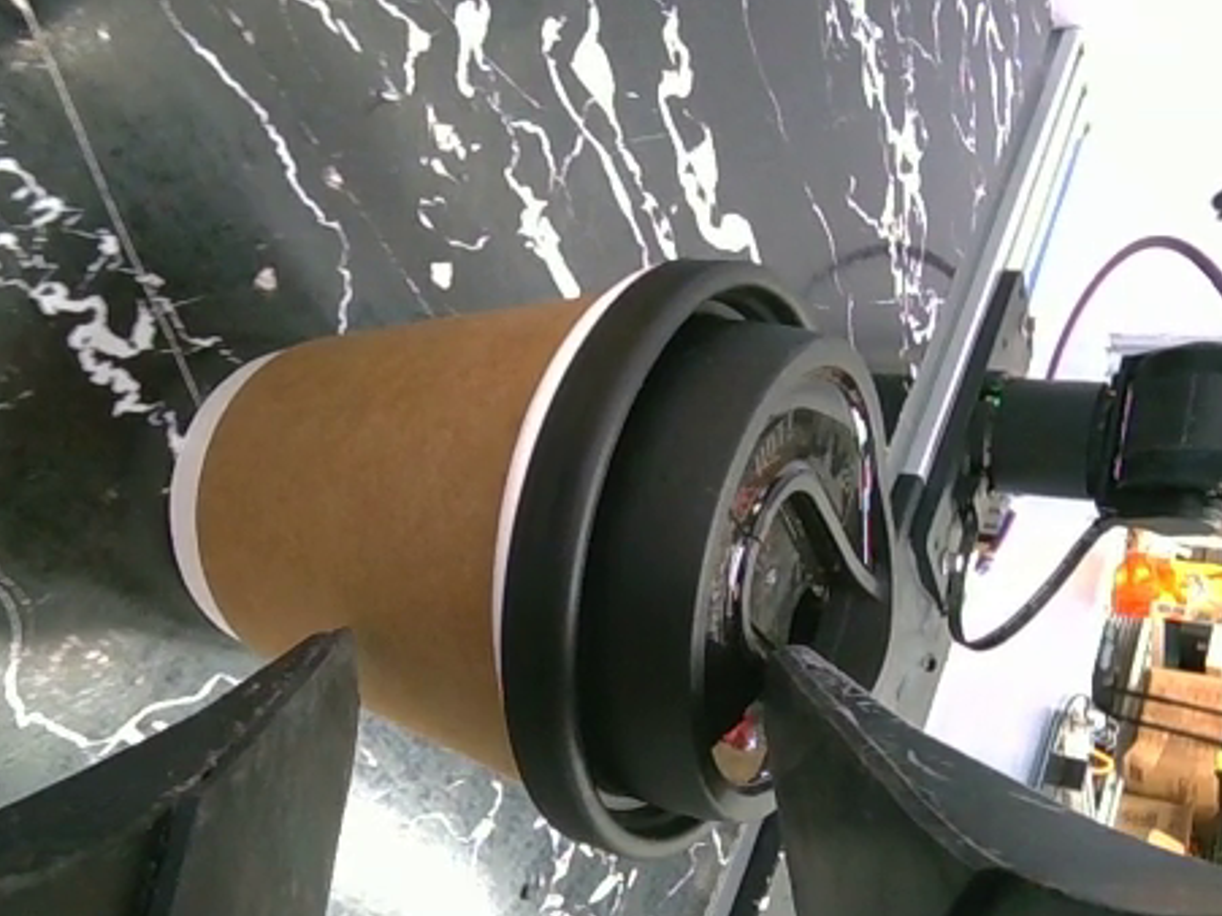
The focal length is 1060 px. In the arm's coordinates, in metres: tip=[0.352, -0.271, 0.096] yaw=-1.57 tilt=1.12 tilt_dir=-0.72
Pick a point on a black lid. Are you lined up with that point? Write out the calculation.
Black lid: at (697, 562)
Spot straight below the gripper: (564, 667)
Gap right in the image: about -0.011 m, ignoring height (the point only appears right of the landing spot because of the viewpoint)
Gap up in the image: about 0.019 m
Image right, in the arm's axes = (cos(yaw), sin(yaw)) = (cos(-1.57), sin(-1.57)) = (0.001, -1.000)
Image up, in the arm's axes = (-sin(yaw), cos(yaw)) = (1.000, 0.001)
Move = gap right * image right + gap up * image up = -0.011 * (0.001, -1.000) + 0.019 * (1.000, 0.001) = (0.019, 0.011) m
New position = tip + move = (0.352, -0.271) + (0.019, 0.011) = (0.371, -0.260) m
Length of the move = sqrt(0.019^2 + 0.011^2) = 0.022 m
Lined up (within 0.02 m)? 0.022 >= 0.02, so no
